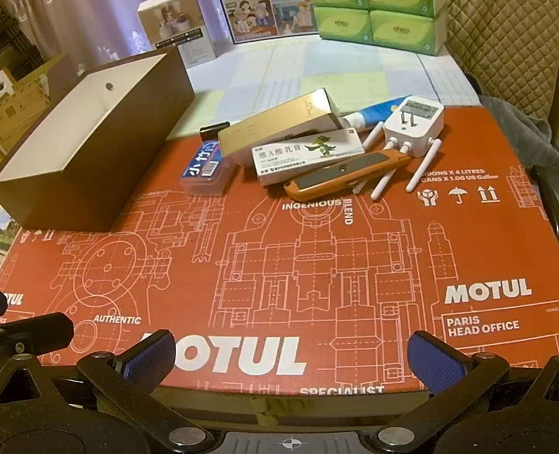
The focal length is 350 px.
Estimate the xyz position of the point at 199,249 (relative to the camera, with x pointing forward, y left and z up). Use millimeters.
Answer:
(399, 91, -25)

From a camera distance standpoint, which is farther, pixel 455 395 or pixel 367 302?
pixel 367 302

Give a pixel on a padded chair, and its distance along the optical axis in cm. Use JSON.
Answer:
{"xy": [511, 18], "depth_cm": 63.6}

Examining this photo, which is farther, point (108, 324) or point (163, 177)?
point (163, 177)

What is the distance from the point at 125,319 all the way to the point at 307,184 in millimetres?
254

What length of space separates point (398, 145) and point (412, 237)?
13.7cm

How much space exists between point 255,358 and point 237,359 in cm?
1.7

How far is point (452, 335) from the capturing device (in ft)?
0.885

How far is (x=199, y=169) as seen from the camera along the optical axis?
447 millimetres

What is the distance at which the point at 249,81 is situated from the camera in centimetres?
64.5

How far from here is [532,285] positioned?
0.275m

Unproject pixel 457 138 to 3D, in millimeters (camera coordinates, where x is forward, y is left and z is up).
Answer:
(428, -238, 122)

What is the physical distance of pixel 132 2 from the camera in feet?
4.745

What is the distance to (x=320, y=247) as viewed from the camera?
0.365 meters

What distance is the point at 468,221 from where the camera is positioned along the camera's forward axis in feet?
1.117

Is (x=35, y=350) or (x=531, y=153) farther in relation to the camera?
(x=531, y=153)

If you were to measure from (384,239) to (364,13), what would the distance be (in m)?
0.506

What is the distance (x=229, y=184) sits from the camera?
463mm
